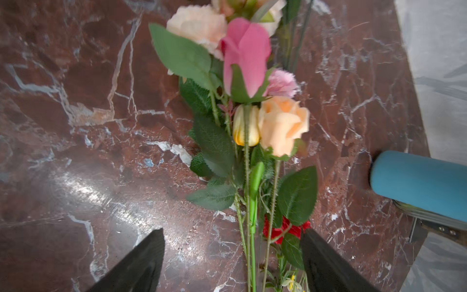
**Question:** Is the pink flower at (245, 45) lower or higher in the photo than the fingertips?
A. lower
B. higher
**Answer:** B

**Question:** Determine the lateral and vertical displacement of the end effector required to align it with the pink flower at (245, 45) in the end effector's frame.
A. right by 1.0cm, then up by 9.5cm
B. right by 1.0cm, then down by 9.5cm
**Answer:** A

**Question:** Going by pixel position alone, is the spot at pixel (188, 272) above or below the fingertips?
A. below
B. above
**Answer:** A

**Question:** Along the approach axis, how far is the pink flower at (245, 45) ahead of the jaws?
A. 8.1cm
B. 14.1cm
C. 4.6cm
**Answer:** A

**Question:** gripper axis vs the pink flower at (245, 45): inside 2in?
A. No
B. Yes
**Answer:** A

